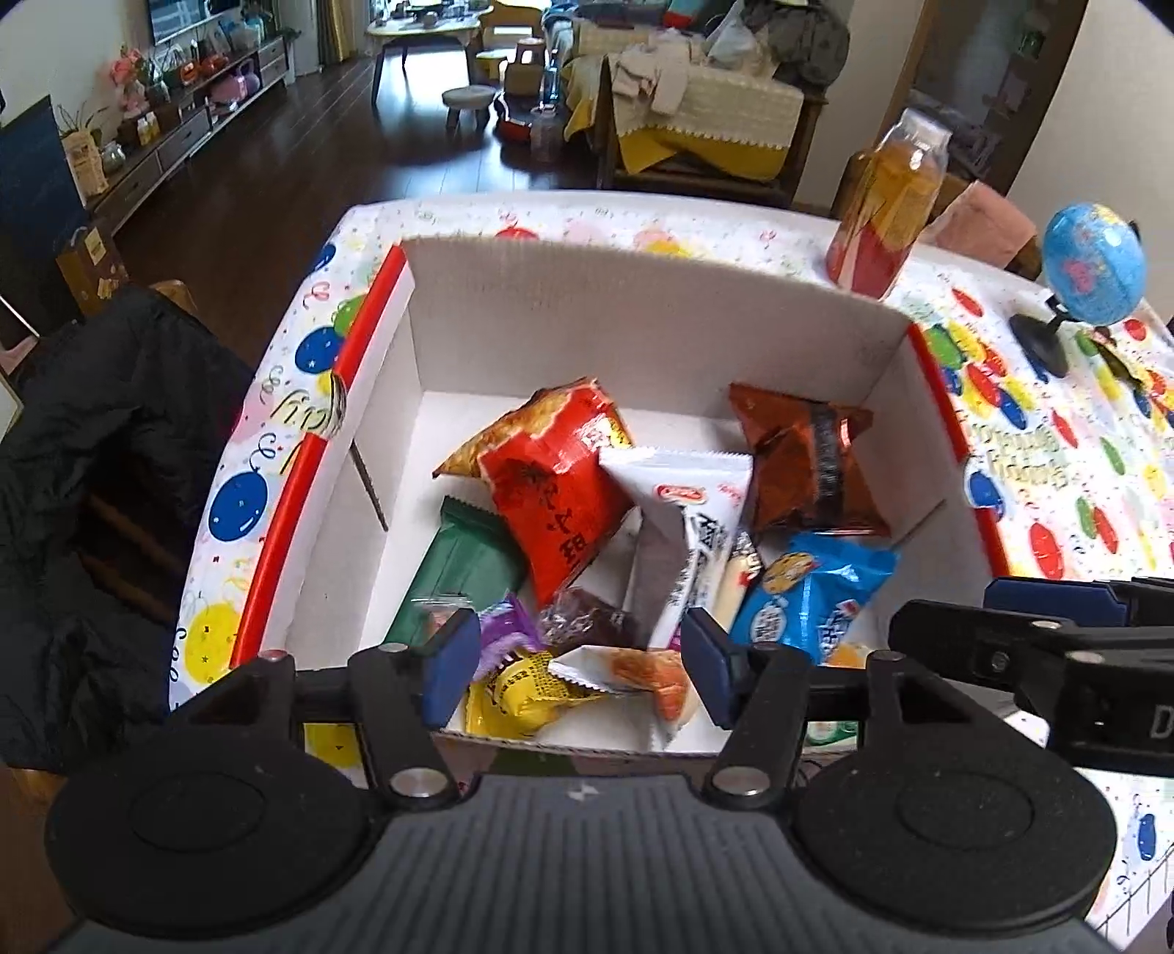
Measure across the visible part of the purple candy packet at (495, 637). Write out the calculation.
Actual size ≈ 2.0 cm
Endpoints: (483, 611), (506, 658)
Apparent size = √((506 - 483)² + (658 - 611)²) = 52 px
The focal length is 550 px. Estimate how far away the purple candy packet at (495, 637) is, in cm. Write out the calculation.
Distance = focal length · actual size / apparent size = 550 · 2.0 / 52 = 21.2 cm
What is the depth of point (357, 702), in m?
0.080
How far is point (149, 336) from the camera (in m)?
0.343
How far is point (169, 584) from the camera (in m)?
0.403
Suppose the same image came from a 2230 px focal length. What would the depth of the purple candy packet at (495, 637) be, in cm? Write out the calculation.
Distance = focal length · actual size / apparent size = 2230 · 2.0 / 52 = 85.8 cm
